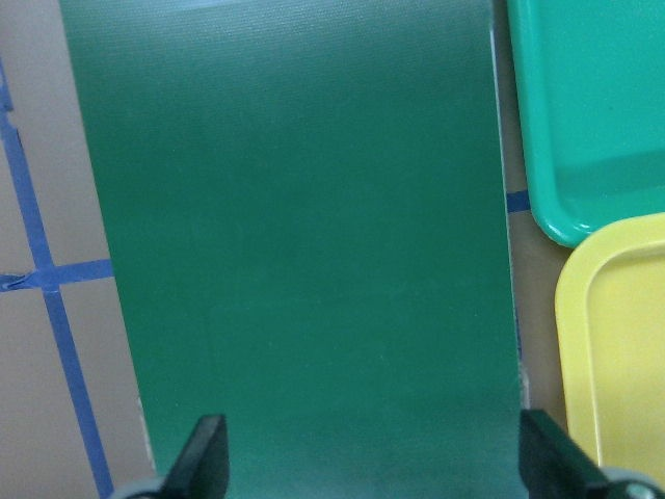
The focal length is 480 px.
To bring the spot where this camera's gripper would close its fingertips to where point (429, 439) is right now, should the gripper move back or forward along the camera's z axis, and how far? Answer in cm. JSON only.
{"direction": "forward", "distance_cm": 3.0}

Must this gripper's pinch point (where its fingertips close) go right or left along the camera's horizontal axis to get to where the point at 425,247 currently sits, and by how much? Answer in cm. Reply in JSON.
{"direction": "right", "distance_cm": 2.2}

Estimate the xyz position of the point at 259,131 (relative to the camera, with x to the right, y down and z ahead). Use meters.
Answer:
(-0.027, -0.043, 0.175)

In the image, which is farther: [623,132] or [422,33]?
[623,132]

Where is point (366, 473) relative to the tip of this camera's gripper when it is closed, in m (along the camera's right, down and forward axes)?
(0.001, 0.032, 0.033)

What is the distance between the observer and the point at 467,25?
16.6cm

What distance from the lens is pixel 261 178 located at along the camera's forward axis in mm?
177

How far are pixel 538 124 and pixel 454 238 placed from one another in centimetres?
7.7

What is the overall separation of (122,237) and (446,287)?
12.3cm

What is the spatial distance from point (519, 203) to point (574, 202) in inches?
1.02

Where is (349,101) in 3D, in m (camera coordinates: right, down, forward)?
(0.005, -0.053, 0.172)

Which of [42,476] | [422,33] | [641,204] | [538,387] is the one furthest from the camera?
[42,476]

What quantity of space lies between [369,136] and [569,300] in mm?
123

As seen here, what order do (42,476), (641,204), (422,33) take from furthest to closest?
(42,476)
(641,204)
(422,33)

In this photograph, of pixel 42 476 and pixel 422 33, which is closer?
pixel 422 33

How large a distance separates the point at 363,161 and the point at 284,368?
0.085 m

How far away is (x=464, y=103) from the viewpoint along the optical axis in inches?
6.69

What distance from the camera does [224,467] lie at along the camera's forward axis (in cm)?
14.3

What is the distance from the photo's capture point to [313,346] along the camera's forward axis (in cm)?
18.6

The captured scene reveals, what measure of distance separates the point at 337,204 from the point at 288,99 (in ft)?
0.135

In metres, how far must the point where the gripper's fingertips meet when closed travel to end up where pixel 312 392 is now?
0.036

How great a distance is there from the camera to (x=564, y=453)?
0.118 meters

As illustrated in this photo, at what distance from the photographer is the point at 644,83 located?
0.754 feet

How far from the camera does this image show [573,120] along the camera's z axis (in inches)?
9.20

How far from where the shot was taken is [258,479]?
0.196 meters

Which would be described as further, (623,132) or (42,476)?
(42,476)

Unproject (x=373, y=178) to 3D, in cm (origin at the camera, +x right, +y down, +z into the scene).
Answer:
(1.4, -2.6, 17.6)
